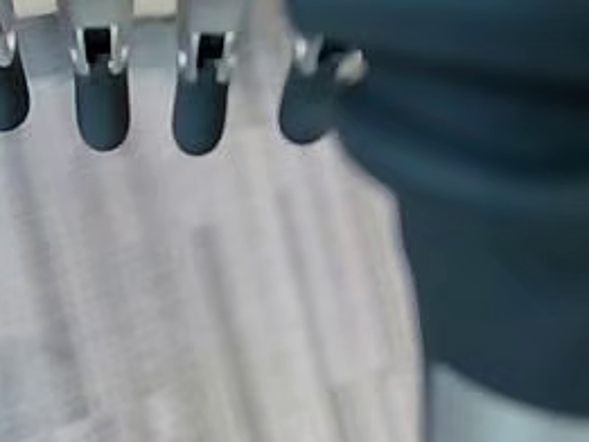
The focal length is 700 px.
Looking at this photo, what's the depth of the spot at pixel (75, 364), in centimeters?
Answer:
60.6 cm
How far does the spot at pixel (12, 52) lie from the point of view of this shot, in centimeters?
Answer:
16.1 cm
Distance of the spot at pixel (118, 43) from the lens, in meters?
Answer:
0.185 m
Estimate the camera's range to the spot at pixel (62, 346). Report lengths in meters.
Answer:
0.604 m
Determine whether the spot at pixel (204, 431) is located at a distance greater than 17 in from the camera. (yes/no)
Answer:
yes
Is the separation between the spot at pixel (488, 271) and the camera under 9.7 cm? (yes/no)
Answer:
yes
